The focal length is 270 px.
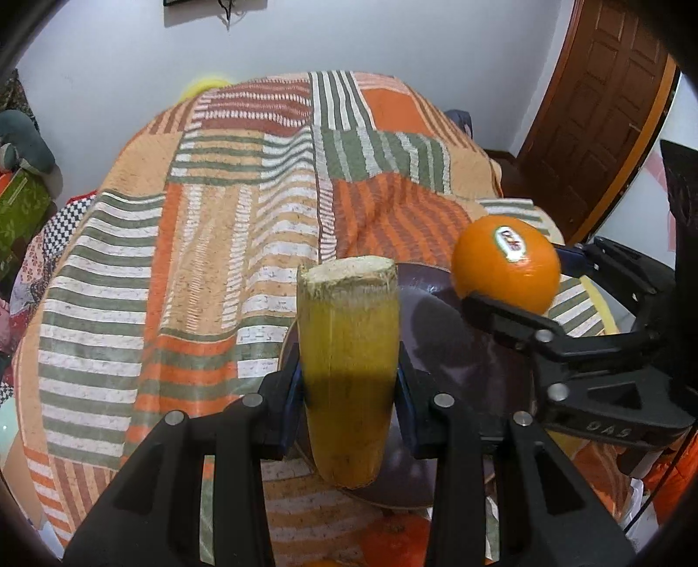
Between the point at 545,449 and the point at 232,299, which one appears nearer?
the point at 545,449

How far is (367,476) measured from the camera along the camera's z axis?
0.10m

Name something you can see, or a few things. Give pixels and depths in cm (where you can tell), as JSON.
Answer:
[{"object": "wooden door", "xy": [598, 100]}, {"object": "cut yellow-green stalk", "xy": [349, 336], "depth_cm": 8.4}]

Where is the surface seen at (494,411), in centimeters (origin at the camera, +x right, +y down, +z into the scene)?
(11.0, 9.9, 16.6)

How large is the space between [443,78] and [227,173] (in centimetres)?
141.4

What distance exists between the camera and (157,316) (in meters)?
0.19

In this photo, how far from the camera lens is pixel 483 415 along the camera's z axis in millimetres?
71

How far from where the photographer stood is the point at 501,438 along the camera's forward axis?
61mm

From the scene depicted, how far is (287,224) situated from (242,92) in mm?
323

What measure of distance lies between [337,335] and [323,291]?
15 millimetres

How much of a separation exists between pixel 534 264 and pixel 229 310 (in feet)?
0.70

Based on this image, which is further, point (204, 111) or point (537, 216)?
point (537, 216)

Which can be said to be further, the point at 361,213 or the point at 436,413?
the point at 361,213

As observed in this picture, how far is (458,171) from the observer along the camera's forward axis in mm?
385

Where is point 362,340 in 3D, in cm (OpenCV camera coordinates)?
(0.4, 1.9, 8.5)

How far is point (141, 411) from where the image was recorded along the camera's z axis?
129 mm

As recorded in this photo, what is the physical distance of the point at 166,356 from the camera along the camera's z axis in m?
0.16

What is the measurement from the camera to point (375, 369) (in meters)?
0.09
